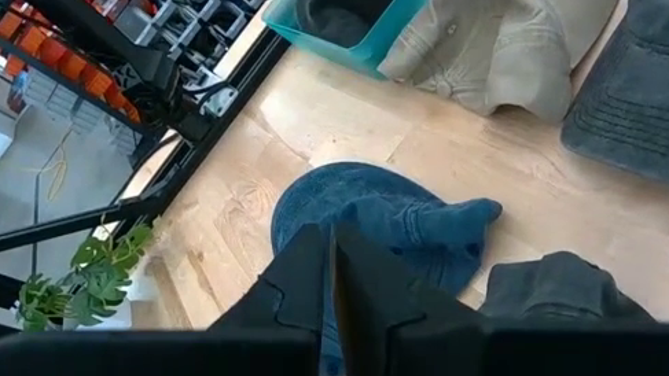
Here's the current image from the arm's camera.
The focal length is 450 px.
<question>For a vector drawn from the blue hat near (349, 191) to the dark grey hat near (639, 118) in image coordinates, does its horizontal component point left or right? Return JSON.</question>
<answer>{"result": "right"}</answer>
<question>If you kept only the pixel columns with index above width / 2, would the dark grey hat near (639, 118) still be visible? Return JSON.</question>
<answer>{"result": "yes"}</answer>
<question>Were the blue hat near (349, 191) and the cap near (514, 10) swapped, would the camera then see the blue hat near (349, 191) to the left or right of the cap near (514, 10)? Return JSON.</question>
<answer>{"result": "right"}</answer>
<question>If this scene were split into depth-ordered layers for compositing, would the layer for the dark grey hat near (639, 118) sit below the layer for the blue hat near (349, 191)? Return JSON.</question>
<answer>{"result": "no"}</answer>
